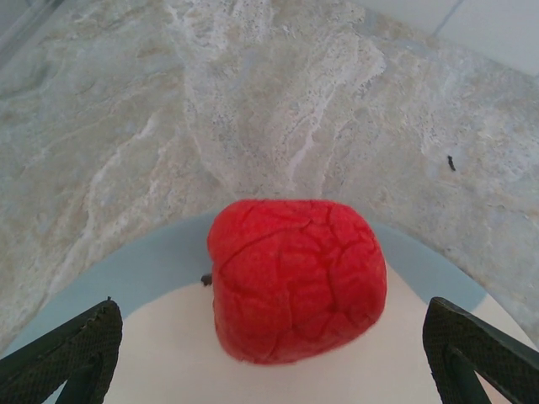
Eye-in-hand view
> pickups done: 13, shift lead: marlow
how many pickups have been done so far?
13 pickups have been done so far.
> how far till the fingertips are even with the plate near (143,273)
4.4 centimetres
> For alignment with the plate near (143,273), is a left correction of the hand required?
Yes
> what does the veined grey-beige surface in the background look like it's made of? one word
stone
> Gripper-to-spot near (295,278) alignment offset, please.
Right: 0.6 centimetres, then up: 1.1 centimetres
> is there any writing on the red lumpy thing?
no, there isn't
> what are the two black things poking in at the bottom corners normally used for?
gripping and picking things up
